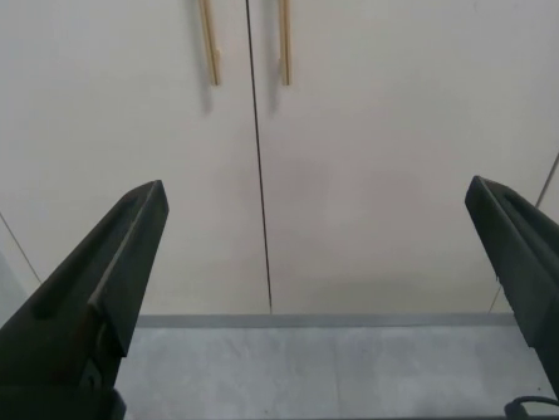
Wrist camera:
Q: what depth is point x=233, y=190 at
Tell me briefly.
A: Around 59.7 cm.
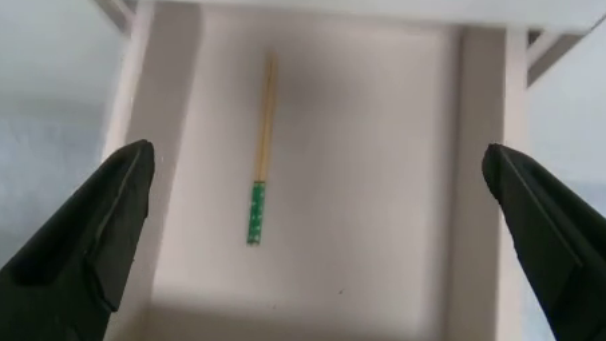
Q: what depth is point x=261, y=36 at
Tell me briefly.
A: Around 52.1 cm.
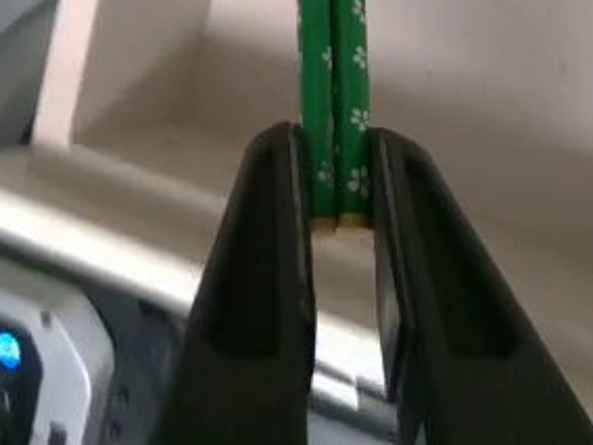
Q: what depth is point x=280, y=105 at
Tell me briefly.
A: Around 42.7 cm.
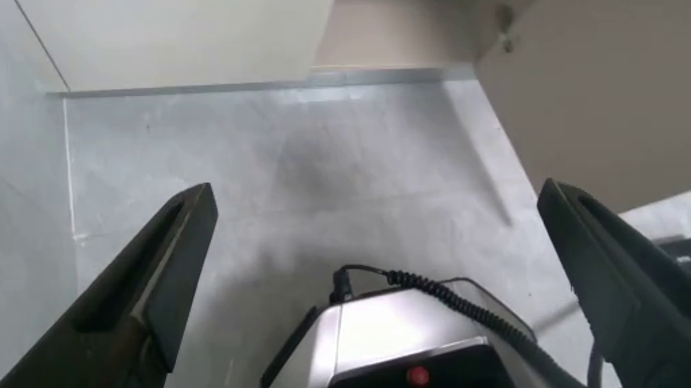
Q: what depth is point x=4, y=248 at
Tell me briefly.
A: Around 51.3 cm.
